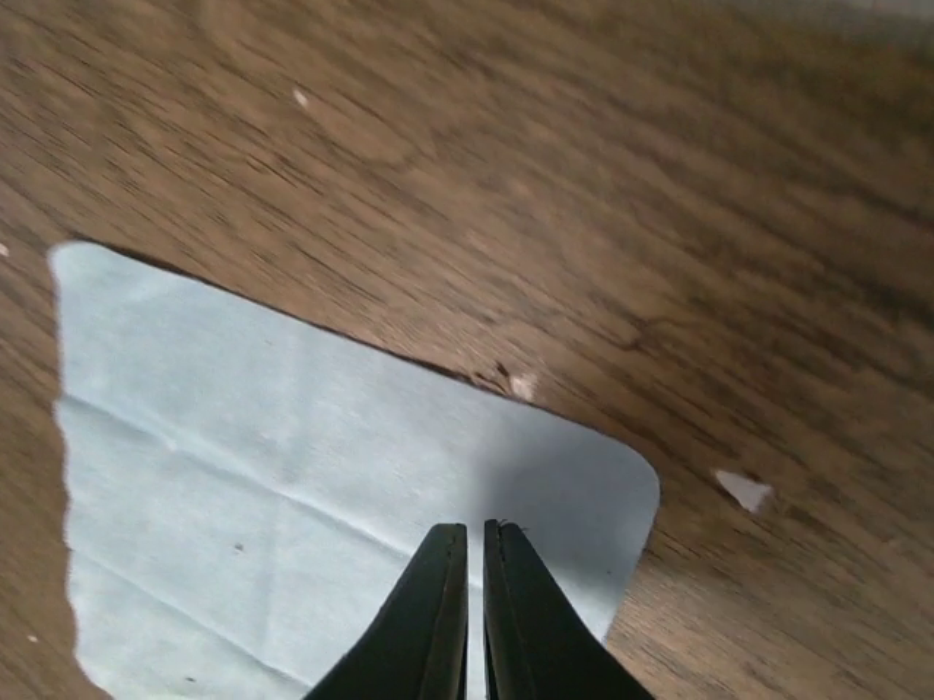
How far to go forward till I'm level with the small light-blue cloth at column 264, row 465?
Answer: 2.7cm
Align with the small light-blue cloth at column 264, row 465: left or right?
Answer: left
